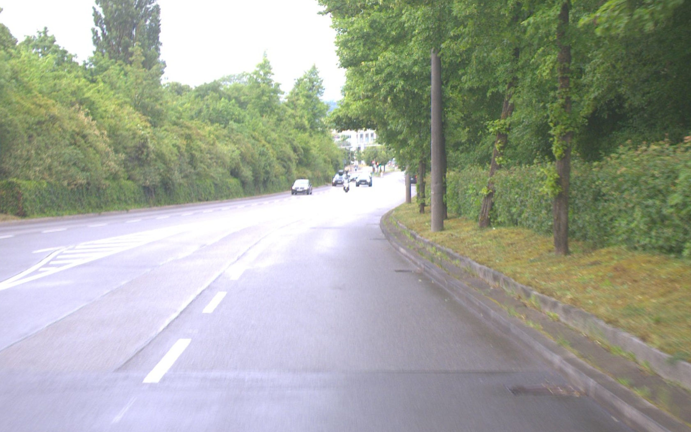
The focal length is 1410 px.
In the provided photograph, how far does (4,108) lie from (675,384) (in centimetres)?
4753

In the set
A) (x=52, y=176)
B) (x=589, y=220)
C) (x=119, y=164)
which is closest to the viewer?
(x=589, y=220)

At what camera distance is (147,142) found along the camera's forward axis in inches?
2941

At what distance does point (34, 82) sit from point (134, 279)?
138 ft

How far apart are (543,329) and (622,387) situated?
3.85m

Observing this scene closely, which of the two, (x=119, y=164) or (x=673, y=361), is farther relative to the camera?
(x=119, y=164)

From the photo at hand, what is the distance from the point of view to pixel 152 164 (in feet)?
259

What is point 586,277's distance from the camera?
55.8ft

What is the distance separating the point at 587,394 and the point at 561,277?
24.1ft

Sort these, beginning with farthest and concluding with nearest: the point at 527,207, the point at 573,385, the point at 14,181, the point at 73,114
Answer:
the point at 73,114, the point at 14,181, the point at 527,207, the point at 573,385

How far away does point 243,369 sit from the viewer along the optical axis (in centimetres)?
1225

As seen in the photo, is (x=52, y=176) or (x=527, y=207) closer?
(x=527, y=207)

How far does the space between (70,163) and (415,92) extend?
26.9 metres

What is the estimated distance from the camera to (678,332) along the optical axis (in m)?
11.1

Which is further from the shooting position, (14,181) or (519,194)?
(14,181)

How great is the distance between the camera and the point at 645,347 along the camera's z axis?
35.9 feet

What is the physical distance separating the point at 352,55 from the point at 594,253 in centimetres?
1902

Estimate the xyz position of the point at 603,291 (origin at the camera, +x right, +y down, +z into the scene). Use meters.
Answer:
(2.77, 0.81, 15.18)

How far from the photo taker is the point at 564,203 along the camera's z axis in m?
23.7

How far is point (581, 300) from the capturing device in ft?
48.0

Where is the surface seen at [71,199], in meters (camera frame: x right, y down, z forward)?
(-11.81, -0.69, 60.66)

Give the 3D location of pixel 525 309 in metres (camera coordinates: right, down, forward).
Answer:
(2.02, 1.05, 15.88)

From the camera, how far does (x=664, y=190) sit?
648 inches
